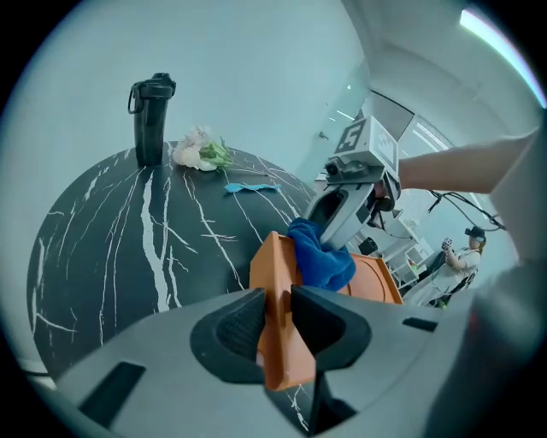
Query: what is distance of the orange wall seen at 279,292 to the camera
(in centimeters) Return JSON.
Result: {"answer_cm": 10.3}
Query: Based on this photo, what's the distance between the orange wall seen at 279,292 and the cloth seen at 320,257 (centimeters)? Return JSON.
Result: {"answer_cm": 5.2}
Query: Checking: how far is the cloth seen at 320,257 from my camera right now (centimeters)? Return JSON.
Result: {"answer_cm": 12.1}
